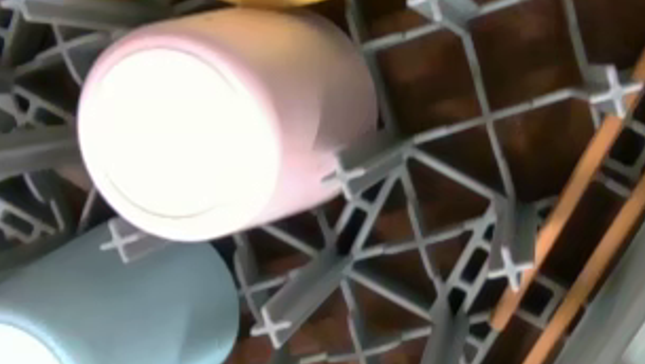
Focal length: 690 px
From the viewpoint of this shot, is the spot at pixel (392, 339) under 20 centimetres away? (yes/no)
no
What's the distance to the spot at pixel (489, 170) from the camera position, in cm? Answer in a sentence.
That's 26.5 centimetres.
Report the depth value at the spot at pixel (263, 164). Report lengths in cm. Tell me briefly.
Close to 18.1 centimetres.
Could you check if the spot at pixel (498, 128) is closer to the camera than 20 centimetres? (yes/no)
no
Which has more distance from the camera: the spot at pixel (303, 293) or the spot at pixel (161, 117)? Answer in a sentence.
The spot at pixel (303, 293) lies farther out.
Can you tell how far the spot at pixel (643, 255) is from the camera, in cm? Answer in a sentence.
It's roughly 22.1 centimetres from the lens.
